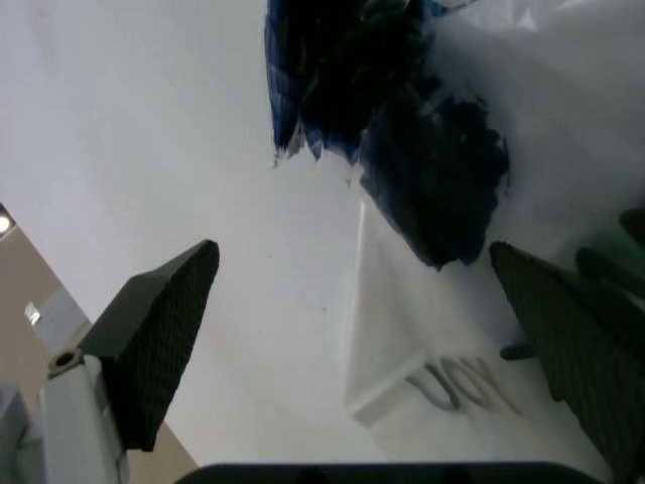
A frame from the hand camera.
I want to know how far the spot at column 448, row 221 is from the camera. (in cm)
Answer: 10.9 cm
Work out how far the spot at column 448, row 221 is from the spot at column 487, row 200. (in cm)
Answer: 1.3 cm
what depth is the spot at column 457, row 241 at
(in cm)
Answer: 11.0 cm
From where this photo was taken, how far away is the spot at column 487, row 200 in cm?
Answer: 10.5 cm
